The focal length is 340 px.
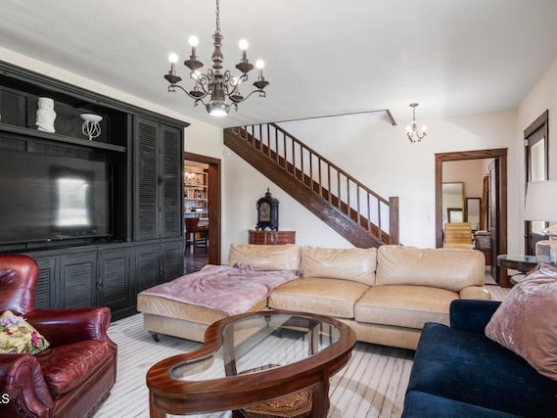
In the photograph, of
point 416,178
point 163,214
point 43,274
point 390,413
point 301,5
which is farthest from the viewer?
point 416,178

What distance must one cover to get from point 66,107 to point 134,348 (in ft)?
8.76

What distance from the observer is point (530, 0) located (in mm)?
2463

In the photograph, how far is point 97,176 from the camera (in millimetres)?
3879

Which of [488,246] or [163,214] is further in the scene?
[488,246]

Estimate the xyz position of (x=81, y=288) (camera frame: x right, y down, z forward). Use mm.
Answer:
(-1973, 794, 3379)

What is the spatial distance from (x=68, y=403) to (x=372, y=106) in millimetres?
4758

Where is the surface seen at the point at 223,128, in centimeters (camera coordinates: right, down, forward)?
(-103, -150, 639)

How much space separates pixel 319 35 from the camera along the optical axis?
9.57 feet

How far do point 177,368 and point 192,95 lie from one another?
1922 mm

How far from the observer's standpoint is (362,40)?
3010mm

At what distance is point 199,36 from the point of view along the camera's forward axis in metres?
2.90

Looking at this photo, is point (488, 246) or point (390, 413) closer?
point (390, 413)

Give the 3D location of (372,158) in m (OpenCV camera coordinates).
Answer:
(1.67, -0.91, 6.16)

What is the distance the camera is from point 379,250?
351cm

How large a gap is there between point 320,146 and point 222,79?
171 inches

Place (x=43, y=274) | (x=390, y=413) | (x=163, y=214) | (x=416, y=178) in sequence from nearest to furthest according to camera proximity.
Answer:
(x=390, y=413)
(x=43, y=274)
(x=163, y=214)
(x=416, y=178)

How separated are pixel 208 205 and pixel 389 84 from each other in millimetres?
3845

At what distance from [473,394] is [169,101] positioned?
4.59 metres

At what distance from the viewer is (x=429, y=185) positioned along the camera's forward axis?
228 inches

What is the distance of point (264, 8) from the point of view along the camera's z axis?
2.51 meters

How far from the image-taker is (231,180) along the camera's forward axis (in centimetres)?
652

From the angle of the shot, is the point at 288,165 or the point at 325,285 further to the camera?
the point at 288,165
